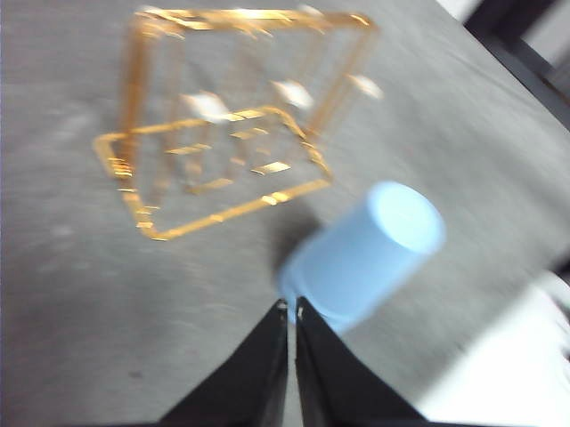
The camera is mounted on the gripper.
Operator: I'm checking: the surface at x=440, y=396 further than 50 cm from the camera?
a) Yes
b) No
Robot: b) No
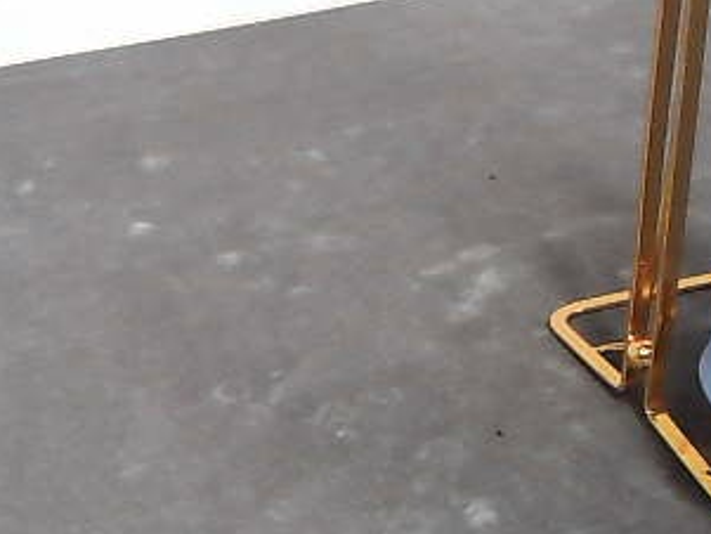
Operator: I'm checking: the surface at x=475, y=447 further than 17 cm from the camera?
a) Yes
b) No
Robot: a) Yes
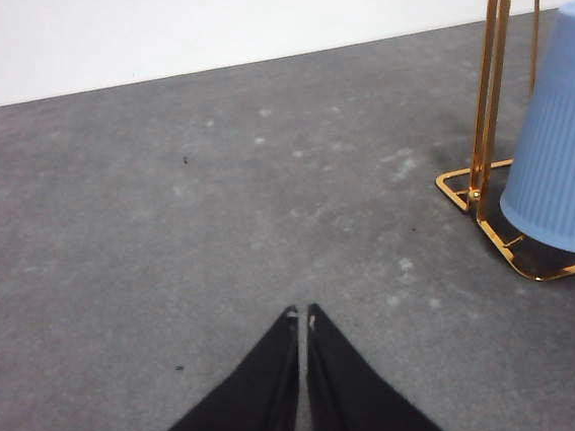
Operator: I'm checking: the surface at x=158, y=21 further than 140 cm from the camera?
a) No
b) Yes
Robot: a) No
